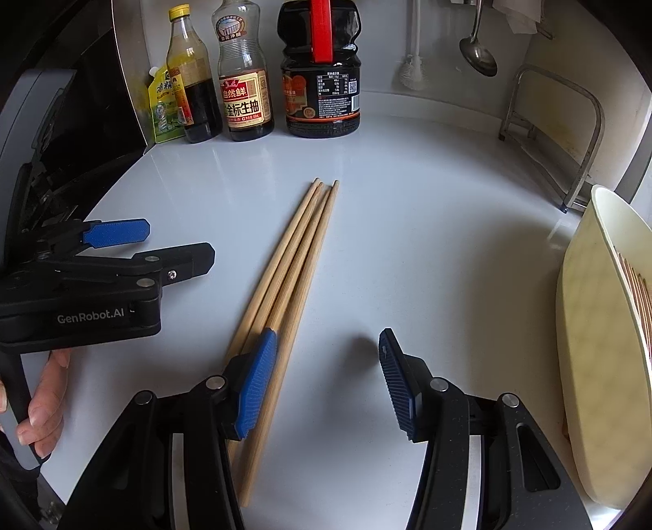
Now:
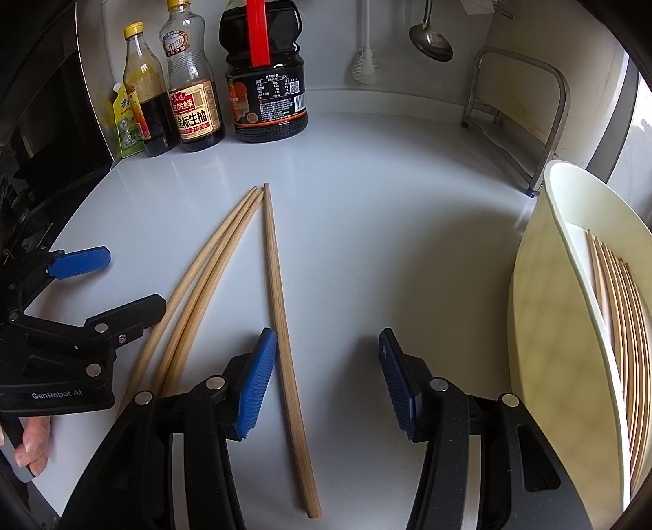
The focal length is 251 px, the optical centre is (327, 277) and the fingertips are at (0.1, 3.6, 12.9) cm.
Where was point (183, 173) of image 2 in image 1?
[226, 163]
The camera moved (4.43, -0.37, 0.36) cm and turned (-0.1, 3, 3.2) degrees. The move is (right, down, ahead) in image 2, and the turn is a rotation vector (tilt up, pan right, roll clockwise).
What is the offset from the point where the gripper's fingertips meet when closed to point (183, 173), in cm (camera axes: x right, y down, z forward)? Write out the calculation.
In image 1: (226, 163)
Lens distortion: too large to triangulate
Depth ≈ 24.9 cm
Right of the camera ≈ -17.5 cm
Down from the camera ≈ -12.6 cm
From the fingertips = (right, down, depth) - fingertips = (-17.5, -12.6, 24.9) - (0.1, 3.6, 12.9) = (-17.6, -16.2, 12.0) cm
If I closed now, would that point be between the fingertips? no
